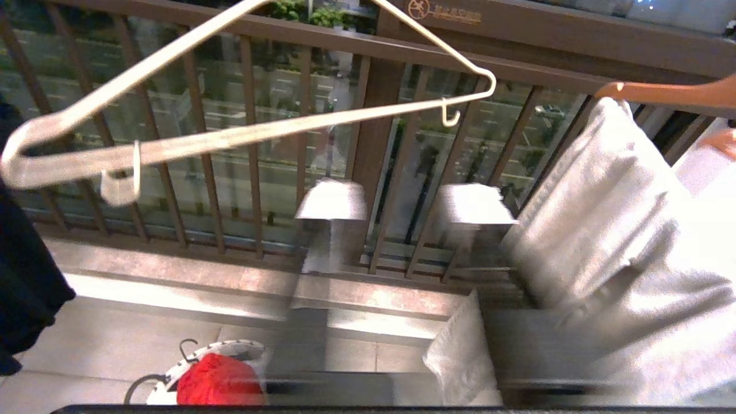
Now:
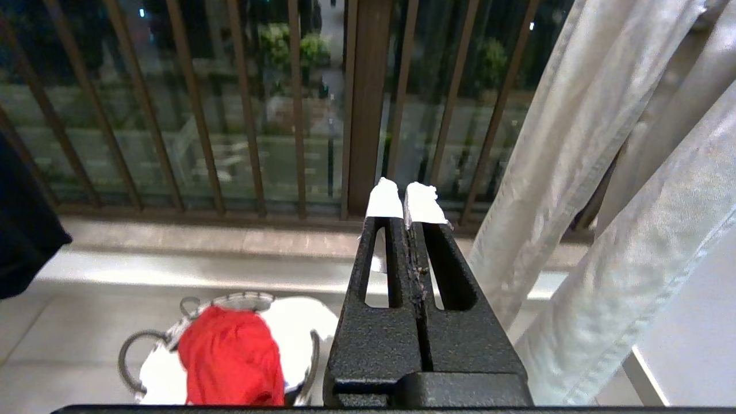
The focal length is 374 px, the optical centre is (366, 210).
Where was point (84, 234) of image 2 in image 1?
[91, 260]
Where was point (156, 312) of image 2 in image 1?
[154, 332]
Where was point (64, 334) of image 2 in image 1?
[69, 348]
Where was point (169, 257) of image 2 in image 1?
[170, 284]
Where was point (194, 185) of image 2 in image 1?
[197, 218]
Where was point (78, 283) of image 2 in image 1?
[83, 298]
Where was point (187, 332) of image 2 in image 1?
[185, 376]
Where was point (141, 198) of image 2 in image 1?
[147, 229]
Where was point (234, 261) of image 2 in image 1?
[230, 293]
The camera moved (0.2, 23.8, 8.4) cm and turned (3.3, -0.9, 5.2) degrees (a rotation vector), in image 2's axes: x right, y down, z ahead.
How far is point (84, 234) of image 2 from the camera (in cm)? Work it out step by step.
Same point in image 1: (91, 260)
Lens distortion: small
With the camera's turn undone = (91, 260) rotated by (-3.3, 0.9, -5.2) degrees = (104, 306)
Disparity in y = 306 - 234 = 72 px
Pixels from centre = 306 - 210 = 96 px
Depth = (focal length * move down - pixels from centre * move ahead) / disparity = (374 * 23.8 - 96 * 8.4) / 72 = (8901.2 - 806.4) / 72 = 8094.8 / 72 = 112.4 cm
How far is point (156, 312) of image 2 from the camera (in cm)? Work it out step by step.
Same point in image 1: (154, 332)
Lens distortion: small
With the camera's turn undone = (154, 332) rotated by (-3.3, 0.9, -5.2) degrees = (170, 374)
Disparity in y = 374 - 312 = 62 px
Pixels from centre = 374 - 210 = 164 px
Depth = (focal length * move down - pixels from centre * move ahead) / disparity = (374 * 23.8 - 164 * 8.4) / 62 = (8901.2 - 1377.6) / 62 = 7523.6 / 62 = 121.3 cm
